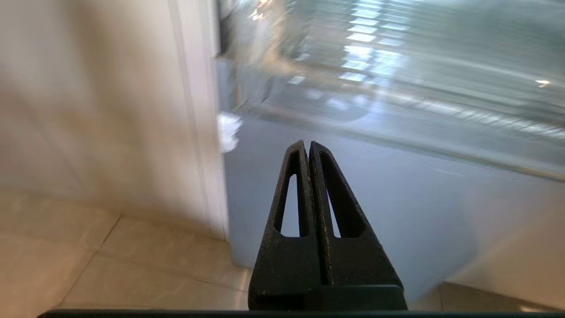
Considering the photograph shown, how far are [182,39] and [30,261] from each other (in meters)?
0.981

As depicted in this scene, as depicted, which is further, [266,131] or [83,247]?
[83,247]

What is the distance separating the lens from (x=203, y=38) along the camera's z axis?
1.630ft

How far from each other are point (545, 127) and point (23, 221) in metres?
1.489

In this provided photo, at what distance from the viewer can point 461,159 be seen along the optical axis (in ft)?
1.507

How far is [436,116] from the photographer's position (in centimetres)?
41.3

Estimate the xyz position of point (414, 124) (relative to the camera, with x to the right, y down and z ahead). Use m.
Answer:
(0.198, -0.052, 0.429)

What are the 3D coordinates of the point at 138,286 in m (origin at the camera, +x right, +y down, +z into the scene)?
(-0.479, 0.421, 0.939)

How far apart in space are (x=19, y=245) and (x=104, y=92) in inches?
29.80

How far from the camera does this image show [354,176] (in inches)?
21.02

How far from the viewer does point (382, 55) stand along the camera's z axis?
0.432 meters

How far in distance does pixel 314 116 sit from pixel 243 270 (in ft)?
2.413

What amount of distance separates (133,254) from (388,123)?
976 millimetres

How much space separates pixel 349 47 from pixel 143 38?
14.54 inches

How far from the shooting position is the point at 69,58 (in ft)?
1.926

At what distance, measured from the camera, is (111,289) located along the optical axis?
92.7cm

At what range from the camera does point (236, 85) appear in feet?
1.462

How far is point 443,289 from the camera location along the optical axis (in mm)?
1005

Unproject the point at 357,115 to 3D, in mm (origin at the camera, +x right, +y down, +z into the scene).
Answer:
(113, -67, 437)

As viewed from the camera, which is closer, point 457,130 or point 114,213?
point 457,130

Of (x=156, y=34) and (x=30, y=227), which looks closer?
(x=156, y=34)
